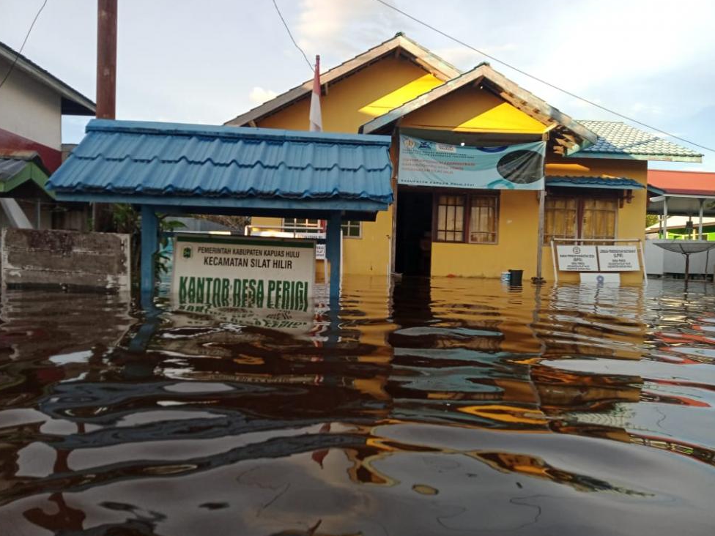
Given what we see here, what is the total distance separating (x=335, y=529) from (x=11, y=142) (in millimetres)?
17613

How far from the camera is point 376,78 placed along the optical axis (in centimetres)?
1429

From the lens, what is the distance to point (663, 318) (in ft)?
20.3

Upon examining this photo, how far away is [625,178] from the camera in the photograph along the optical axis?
14074mm

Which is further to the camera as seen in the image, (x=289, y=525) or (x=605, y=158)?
(x=605, y=158)

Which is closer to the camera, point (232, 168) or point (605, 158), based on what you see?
point (232, 168)

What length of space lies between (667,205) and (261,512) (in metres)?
25.2

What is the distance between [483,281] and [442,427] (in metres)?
10.6

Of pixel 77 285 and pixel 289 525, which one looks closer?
pixel 289 525

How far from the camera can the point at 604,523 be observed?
1.41 meters

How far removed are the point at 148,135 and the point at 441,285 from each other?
662 centimetres

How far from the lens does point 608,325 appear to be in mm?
5294

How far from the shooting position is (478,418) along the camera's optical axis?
2.23 metres

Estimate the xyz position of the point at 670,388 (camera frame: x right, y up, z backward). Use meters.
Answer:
(1.69, -0.65, -2.87)

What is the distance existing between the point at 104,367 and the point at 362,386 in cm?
136

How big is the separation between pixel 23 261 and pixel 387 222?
9273 mm

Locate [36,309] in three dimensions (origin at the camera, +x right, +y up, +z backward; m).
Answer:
(-2.83, -0.36, -4.67)

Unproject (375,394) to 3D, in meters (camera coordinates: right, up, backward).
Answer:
(0.08, -0.60, -2.50)

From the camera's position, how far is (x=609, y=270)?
1391 cm

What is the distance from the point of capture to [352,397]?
2439 millimetres

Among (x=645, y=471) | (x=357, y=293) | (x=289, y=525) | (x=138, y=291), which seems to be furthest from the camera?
(x=357, y=293)

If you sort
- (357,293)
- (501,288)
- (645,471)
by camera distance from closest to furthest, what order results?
(645,471) < (357,293) < (501,288)

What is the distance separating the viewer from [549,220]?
14395 mm
